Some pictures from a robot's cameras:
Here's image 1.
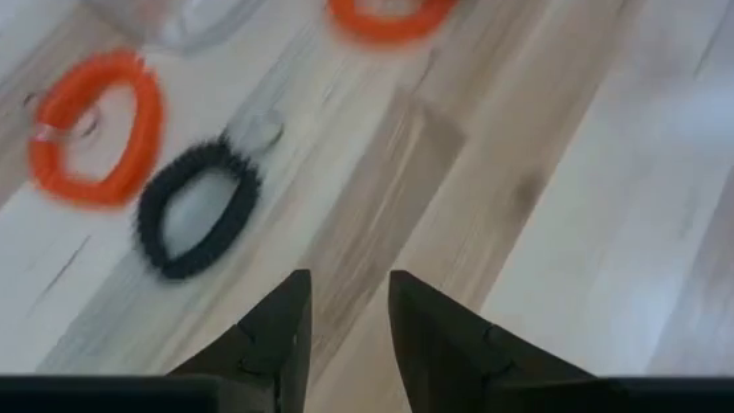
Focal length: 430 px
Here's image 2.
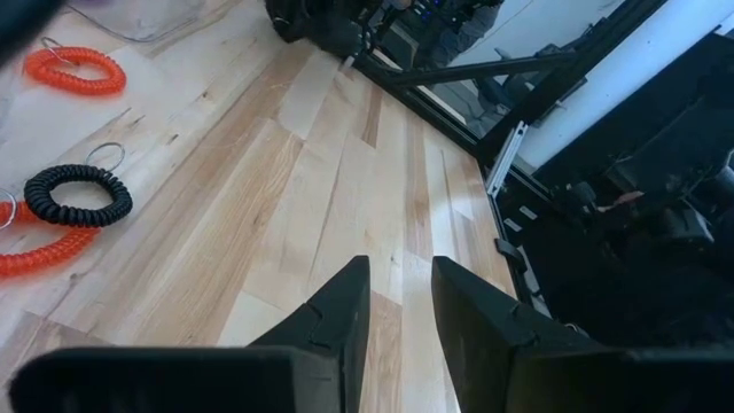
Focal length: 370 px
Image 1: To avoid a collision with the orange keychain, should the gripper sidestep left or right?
right
